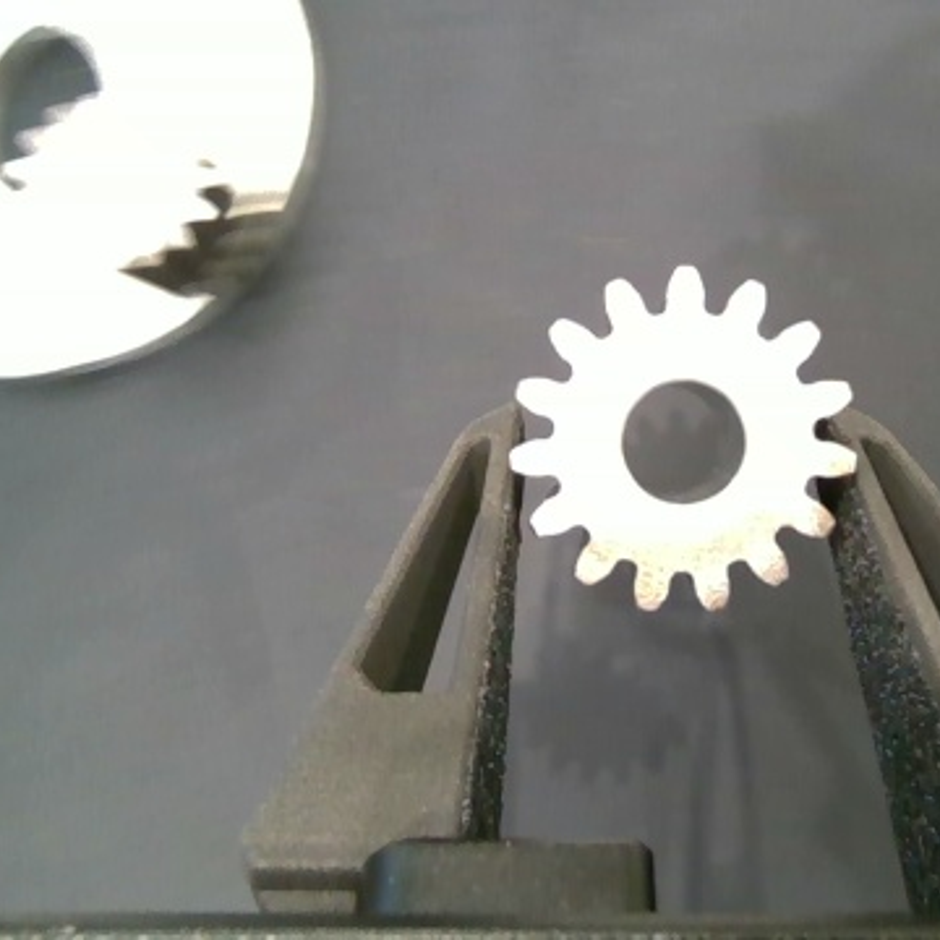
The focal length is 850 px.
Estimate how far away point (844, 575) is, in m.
0.107
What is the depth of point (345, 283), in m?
0.213
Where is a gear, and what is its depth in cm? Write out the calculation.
Position in the image: (685, 533)
Edges: (566, 321), (777, 531)
Size in pixels = √((777 − 566)² + (531 − 321)²) = 298 px
Actual size ≈ 3.6 cm
Distance = focal length × actual size ÷ size in pixels = 850 × 3.6 ÷ 298 = 10.3 cm
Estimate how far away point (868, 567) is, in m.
0.097
